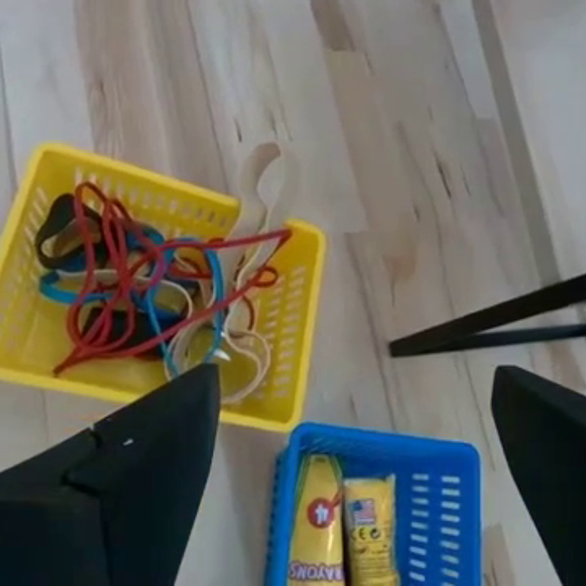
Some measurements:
Were the blue tray at (438, 489) exchanged with an item placed at the very middle of the picture, in which direction, right or left, would the item be carried? -> right
If I add a logo on one half, which half keeps it off the part of the yellow tray at (7, 271), left or right? -> right
If the blue tray at (438, 489) must end up exactly halfway across the photo, which way does it travel, right or left? -> left
